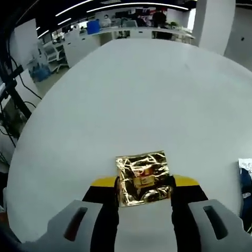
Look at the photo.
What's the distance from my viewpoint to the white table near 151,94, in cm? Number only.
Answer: 21.0
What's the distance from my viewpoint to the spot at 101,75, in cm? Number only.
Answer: 28.3
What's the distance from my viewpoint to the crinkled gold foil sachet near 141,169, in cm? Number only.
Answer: 12.6
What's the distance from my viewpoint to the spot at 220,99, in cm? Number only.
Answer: 19.1
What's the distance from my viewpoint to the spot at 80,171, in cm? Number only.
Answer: 13.5
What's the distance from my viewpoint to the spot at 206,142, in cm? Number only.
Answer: 13.7
